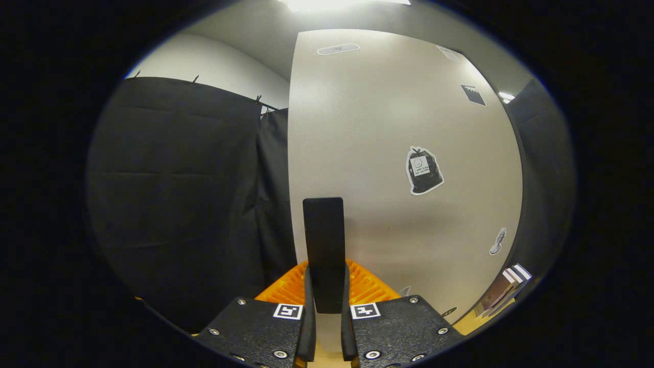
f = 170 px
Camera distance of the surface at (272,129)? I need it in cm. The estimated depth of the surface at (272,129) from the camera is 111.3 cm.
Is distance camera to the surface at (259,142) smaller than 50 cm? no
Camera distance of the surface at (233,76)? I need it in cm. In this image, the depth of the surface at (233,76) is roughly 112.9 cm.
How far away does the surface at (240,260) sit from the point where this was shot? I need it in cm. Seen from the camera, the surface at (240,260) lies at a depth of 83.4 cm.
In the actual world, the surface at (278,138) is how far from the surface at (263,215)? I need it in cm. A straight line from the surface at (278,138) to the surface at (263,215) would be 61.7 cm long.
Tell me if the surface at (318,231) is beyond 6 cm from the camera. yes
